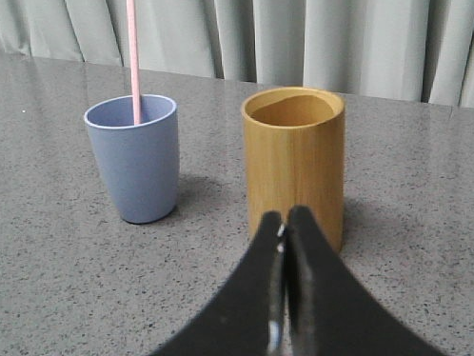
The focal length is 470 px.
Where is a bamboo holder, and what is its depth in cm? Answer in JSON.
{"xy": [302, 113], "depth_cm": 39.8}
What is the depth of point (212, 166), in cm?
53.8
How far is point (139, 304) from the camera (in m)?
0.35
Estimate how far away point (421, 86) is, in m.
0.70
